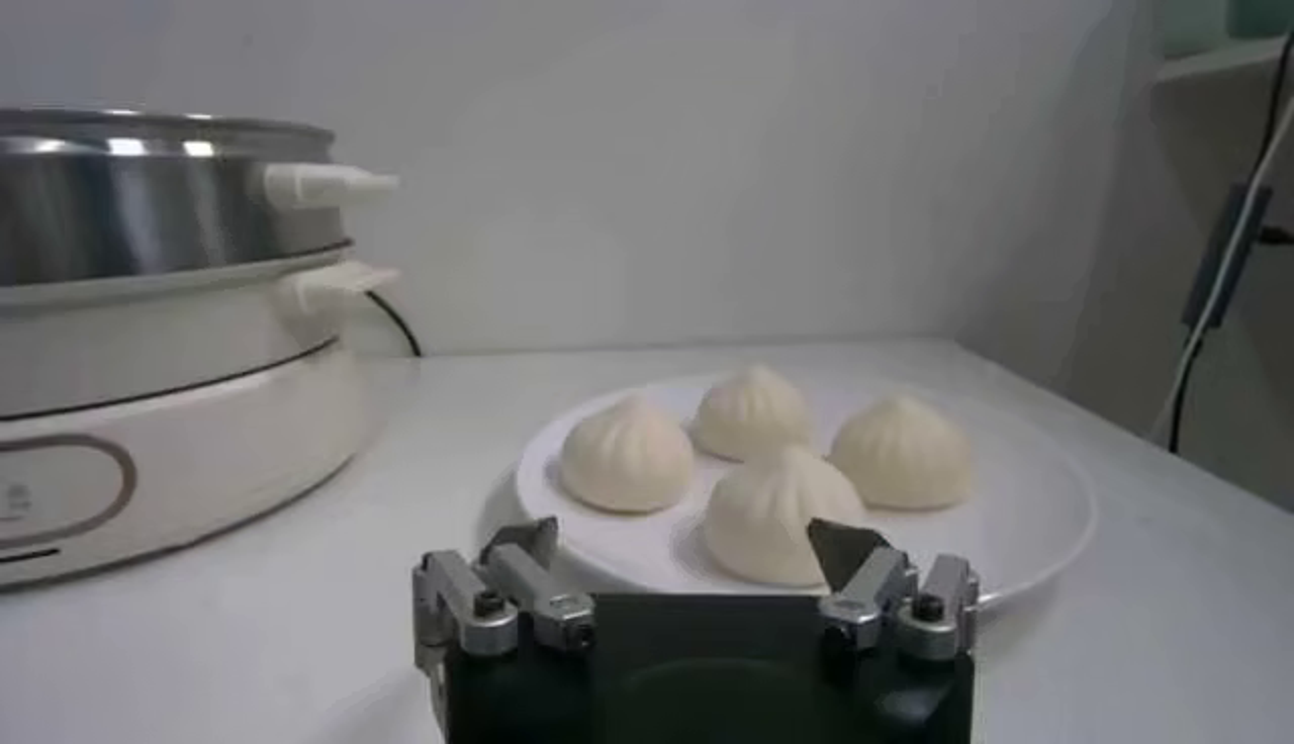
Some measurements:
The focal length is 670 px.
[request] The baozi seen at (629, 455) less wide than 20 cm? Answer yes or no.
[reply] Yes.
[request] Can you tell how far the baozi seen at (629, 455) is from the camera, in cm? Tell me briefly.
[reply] Close to 35.9 cm.
